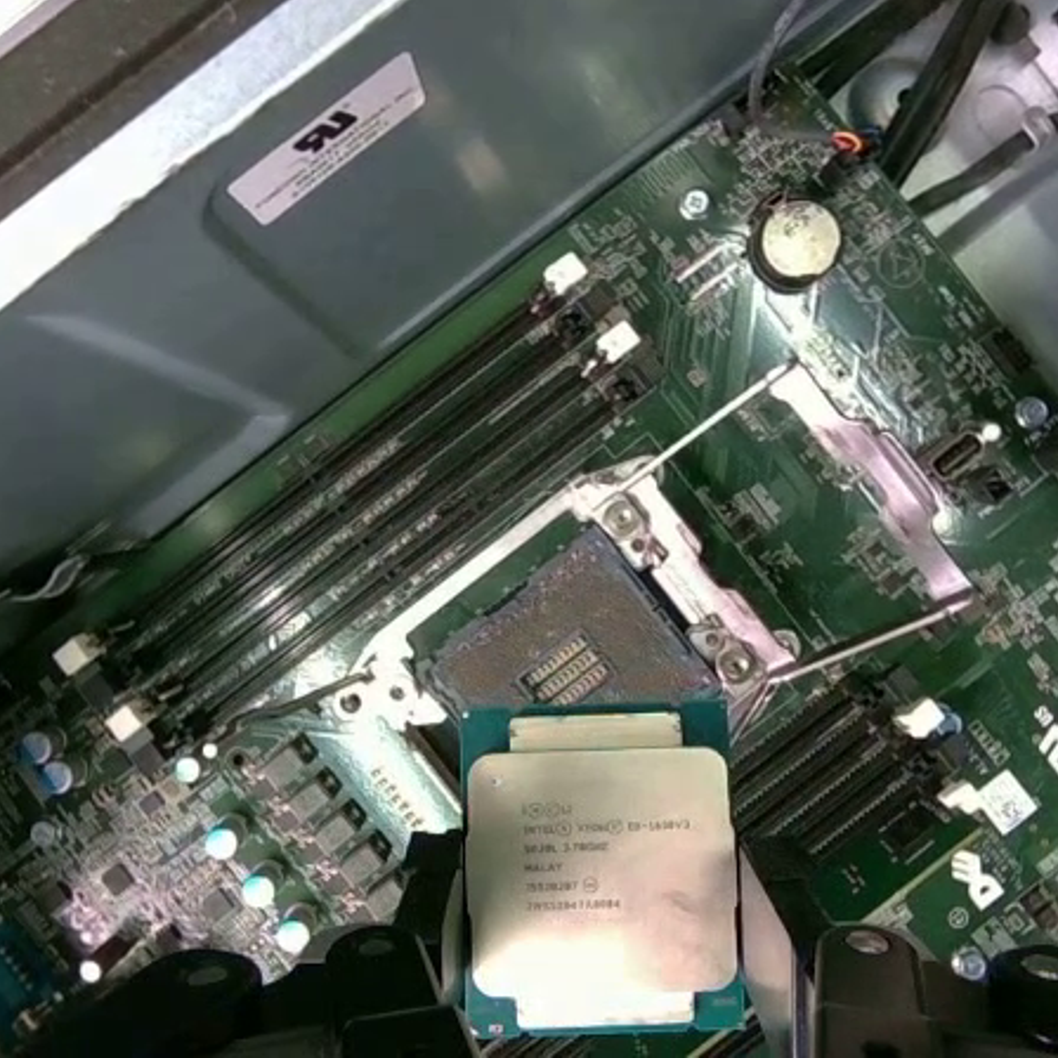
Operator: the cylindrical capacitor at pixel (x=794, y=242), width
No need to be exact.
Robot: 1 inch
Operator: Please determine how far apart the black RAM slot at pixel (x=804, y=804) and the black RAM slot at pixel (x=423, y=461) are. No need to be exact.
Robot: 5 inches
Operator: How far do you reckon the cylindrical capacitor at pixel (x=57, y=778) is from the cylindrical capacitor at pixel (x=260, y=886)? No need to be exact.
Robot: 2 inches
